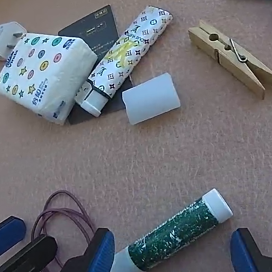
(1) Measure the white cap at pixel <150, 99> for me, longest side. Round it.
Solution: 0.03 metres
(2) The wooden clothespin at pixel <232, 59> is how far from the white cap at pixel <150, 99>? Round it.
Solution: 0.05 metres
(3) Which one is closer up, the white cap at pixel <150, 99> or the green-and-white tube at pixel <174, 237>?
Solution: the green-and-white tube
